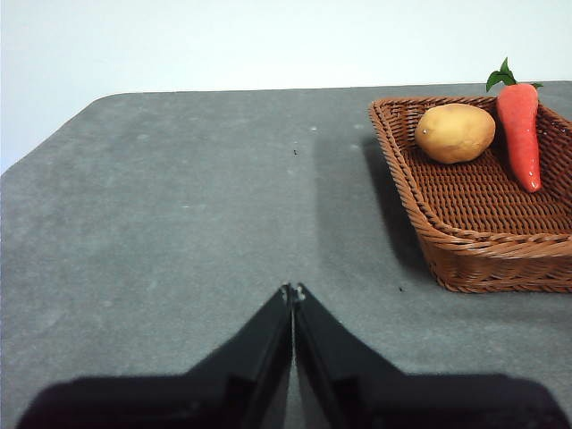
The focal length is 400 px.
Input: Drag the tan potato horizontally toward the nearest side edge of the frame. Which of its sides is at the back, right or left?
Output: Left.
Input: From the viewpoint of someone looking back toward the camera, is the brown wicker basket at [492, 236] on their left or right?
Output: Left.
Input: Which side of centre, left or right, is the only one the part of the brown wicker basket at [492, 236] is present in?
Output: Right.
